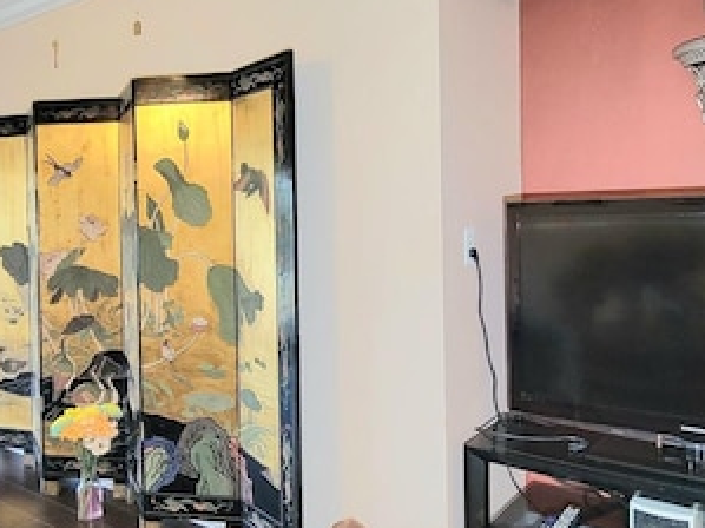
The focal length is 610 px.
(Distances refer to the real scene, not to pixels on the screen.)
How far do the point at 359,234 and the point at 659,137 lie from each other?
3.73ft

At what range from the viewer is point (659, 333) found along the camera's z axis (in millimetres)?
1850

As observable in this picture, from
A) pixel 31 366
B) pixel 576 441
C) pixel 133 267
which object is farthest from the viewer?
pixel 31 366

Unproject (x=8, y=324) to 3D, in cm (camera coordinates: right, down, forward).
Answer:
(-189, 32, 369)

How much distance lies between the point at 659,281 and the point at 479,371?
72 centimetres

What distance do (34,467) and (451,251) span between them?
116 inches

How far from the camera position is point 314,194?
238 cm

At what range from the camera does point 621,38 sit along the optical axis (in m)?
2.12

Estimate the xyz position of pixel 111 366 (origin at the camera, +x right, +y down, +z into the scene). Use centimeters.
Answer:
(-119, 51, 330)

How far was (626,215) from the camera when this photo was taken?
6.16 ft

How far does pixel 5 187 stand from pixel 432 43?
2737 millimetres

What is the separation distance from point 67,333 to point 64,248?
44cm

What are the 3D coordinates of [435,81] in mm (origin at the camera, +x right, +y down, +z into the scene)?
(283, -605, 1965)

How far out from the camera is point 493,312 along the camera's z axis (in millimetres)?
2292

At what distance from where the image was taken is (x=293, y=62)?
7.37 ft

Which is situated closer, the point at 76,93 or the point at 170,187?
the point at 170,187

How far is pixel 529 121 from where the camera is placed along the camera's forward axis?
238 centimetres

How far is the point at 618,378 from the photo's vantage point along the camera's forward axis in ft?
6.35

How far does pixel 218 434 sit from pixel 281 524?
487 millimetres

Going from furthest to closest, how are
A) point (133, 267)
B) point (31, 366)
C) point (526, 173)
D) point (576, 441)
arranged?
point (31, 366)
point (133, 267)
point (526, 173)
point (576, 441)

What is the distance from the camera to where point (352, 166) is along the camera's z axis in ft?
7.33

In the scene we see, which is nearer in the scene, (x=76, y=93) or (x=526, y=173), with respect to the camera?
(x=526, y=173)

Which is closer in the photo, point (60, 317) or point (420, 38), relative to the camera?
point (420, 38)
